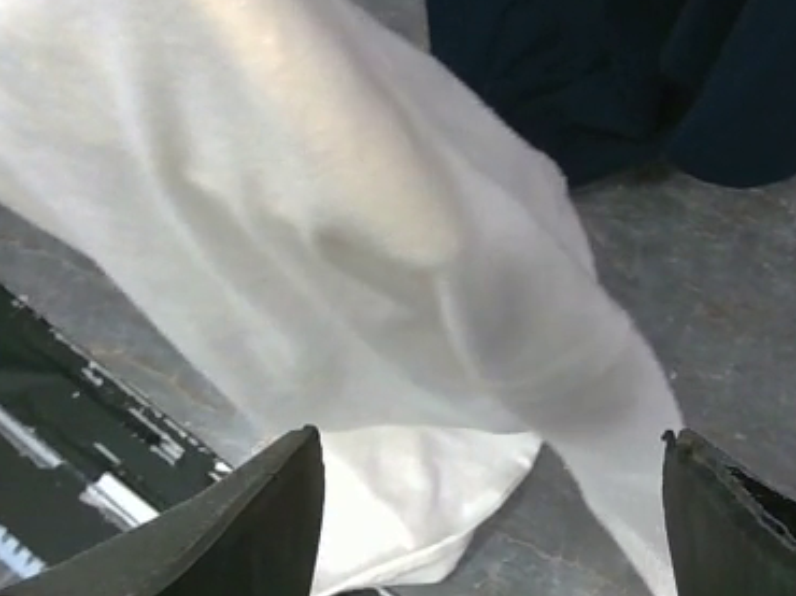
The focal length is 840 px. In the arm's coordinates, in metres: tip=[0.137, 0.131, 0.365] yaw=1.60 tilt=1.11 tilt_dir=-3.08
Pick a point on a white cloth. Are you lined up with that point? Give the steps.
White cloth: at (87, 26)
Where the gripper would land if lowered vertically: (531, 524)
Error right in the image ≈ -0.052 m
Error up in the image ≈ 0.054 m
Image right, in the arm's axes = (cos(yaw), sin(yaw)) = (cos(1.60), sin(1.60)) = (-0.029, 1.000)
Image up, in the arm's axes = (-sin(yaw), cos(yaw)) = (-1.000, -0.029)
Move = error right · image right + error up · image up = -0.052 · (-0.029, 1.000) + 0.054 · (-1.000, -0.029) = (-0.052, -0.054) m
Goal = tip + move = (0.137, 0.131) + (-0.052, -0.054) = (0.085, 0.077) m
Length of the move = √((-0.052)² + (-0.054)²) = 0.075 m
Lined up (within 0.02 m)? 0.075 ≥ 0.02, so no
